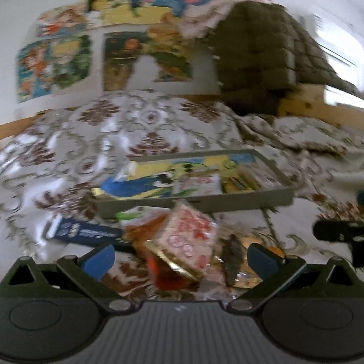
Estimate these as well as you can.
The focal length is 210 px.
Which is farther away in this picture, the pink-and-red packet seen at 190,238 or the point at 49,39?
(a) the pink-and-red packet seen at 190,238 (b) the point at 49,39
(b)
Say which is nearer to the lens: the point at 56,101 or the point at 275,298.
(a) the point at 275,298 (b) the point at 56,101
(a)
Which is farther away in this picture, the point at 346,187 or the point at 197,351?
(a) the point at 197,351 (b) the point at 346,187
(b)
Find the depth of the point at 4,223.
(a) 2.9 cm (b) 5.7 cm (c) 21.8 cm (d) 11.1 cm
(c)
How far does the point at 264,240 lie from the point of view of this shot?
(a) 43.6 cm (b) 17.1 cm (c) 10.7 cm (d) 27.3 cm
(d)
